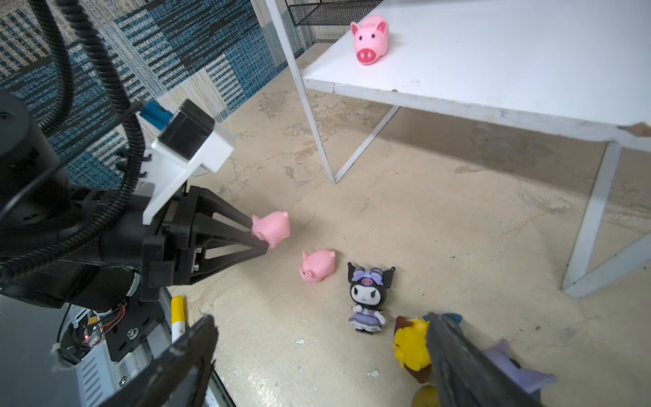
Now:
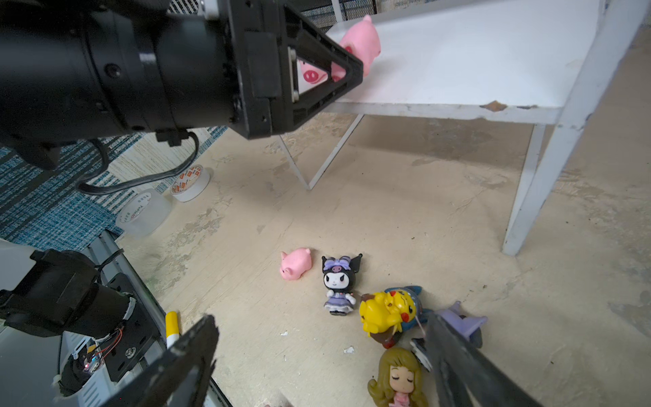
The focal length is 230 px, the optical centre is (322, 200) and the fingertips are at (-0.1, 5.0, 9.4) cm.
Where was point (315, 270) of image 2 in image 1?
[338, 275]
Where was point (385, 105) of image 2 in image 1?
[469, 105]
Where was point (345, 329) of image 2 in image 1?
[370, 349]
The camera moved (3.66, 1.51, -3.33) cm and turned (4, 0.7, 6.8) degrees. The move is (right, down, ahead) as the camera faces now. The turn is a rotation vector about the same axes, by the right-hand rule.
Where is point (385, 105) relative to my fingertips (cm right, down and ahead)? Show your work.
In image 1: (469, 105)
Lens distortion: small
Without the rotation = (469, 105) rotated by (-4, -0.7, -6.8) degrees = (450, 108)
Parallax in x = 450 - 385 = 65 px
Pixels from centre = 450 - 322 = 128 px
Depth = (focal length · move right - pixels from centre · move ahead) / parallax = (230 · 3.66 - 128 · (-3.33)) / 65 = (841.8 - (-426.24)) / 65 = 1268.04 / 65 = 19.5 cm
Right of the camera ≈ 5.4 cm
Down from the camera ≈ -7.6 cm
From the fingertips = (right, down, depth) - fingertips = (5.4, -7.6, 19.5) - (-0.1, 5.0, 9.4) = (5.5, -12.6, 10.1) cm
Would closing now pinch that exact spot? no
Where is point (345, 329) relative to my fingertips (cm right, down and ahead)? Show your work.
In image 1: (370, 349)
Lens distortion: small
Without the rotation = (370, 349) rotated by (-4, -0.7, -6.8) degrees = (388, 365)
Parallax in x = 388 - 345 = 43 px
Pixels from centre = 388 - 322 = 66 px
Depth = (focal length · move right - pixels from centre · move ahead) / parallax = (230 · 3.66 - 66 · (-3.33)) / 43 = (841.8 - (-219.78)) / 43 = 1061.58 / 43 = 24.7 cm
Right of the camera ≈ 2.5 cm
Down from the camera ≈ 13.1 cm
From the fingertips = (right, down, depth) - fingertips = (2.5, 13.1, 24.7) - (-0.1, 5.0, 9.4) = (2.6, 8.1, 15.3) cm
Would closing now pinch that exact spot? no
